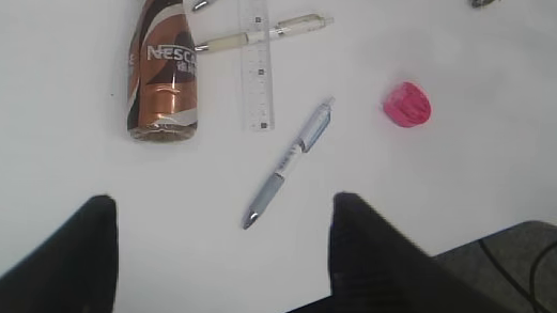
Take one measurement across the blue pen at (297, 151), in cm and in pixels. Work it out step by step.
Actual size ≈ 14.8 cm
Edge pixels: (244, 228), (334, 100)
Apparent size = sqrt((334 - 244)^2 + (228 - 100)^2) = 156 px
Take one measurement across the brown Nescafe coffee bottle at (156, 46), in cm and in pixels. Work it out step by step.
Actual size ≈ 5.2 cm
Edge pixels: (130, 46), (194, 46)
Apparent size = 194 - 130 = 64 px
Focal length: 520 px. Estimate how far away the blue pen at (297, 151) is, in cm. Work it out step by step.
Depth = focal length * actual size / apparent size = 520 * 14.8 / 156 = 49.3 cm
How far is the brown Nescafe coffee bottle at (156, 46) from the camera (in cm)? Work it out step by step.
Depth = focal length * actual size / apparent size = 520 * 5.2 / 64 = 42.2 cm
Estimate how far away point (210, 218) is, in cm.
44.5
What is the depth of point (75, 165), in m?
0.43
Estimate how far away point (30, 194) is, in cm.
42.0
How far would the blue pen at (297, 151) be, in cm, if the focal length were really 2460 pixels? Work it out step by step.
Depth = focal length * actual size / apparent size = 2460 * 14.8 / 156 = 233.4 cm
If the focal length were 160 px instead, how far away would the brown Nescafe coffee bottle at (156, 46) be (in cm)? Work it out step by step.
Depth = focal length * actual size / apparent size = 160 * 5.2 / 64 = 13.0 cm
